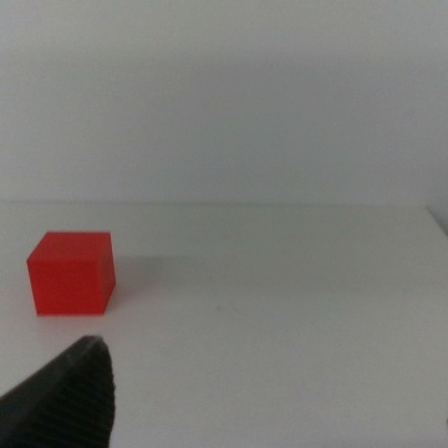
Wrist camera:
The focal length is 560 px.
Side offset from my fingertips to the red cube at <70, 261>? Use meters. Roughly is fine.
left: 0.15
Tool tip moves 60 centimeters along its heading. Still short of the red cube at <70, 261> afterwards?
no
